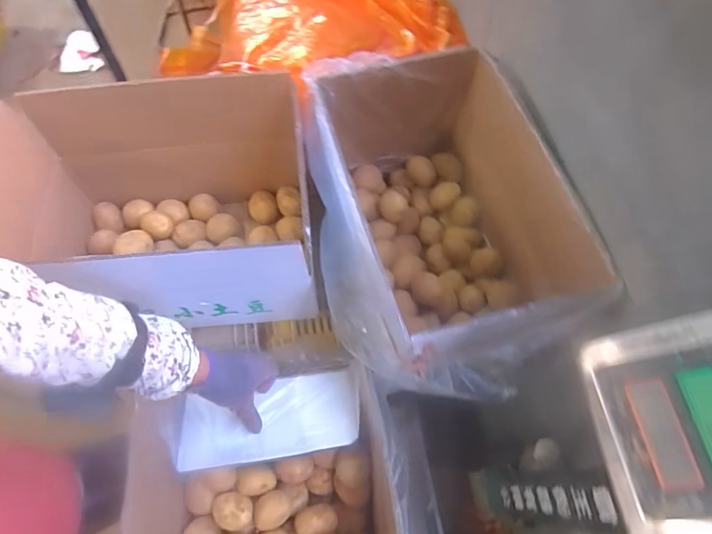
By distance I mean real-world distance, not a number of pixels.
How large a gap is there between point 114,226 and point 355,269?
481 mm

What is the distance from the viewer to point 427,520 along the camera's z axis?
764mm

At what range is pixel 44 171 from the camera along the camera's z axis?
2.294 feet

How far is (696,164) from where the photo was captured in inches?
16.64

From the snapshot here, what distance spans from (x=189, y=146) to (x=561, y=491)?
2.264 ft

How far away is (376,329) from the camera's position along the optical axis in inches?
20.96

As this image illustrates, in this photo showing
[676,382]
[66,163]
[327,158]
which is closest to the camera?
[676,382]

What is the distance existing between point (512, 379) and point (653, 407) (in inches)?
7.15

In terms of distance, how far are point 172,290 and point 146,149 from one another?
267 millimetres

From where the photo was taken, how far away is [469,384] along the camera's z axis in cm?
50.7

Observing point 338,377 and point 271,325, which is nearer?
point 338,377

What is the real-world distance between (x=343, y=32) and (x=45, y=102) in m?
0.509

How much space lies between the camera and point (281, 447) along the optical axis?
1.972 ft

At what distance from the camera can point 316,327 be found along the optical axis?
2.606ft

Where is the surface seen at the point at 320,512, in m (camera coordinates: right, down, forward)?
(-0.051, 0.336, 0.635)

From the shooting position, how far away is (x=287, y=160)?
0.765 meters

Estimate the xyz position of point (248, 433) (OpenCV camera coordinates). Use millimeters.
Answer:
(-145, 223, 615)

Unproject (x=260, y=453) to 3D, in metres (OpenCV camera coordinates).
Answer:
(-0.125, 0.242, 0.599)

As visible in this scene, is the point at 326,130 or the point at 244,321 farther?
the point at 244,321

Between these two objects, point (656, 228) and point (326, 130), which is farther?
point (326, 130)

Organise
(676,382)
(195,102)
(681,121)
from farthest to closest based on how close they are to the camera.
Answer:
(195,102), (681,121), (676,382)

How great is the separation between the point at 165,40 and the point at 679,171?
1.941 meters

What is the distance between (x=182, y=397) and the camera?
0.657 metres
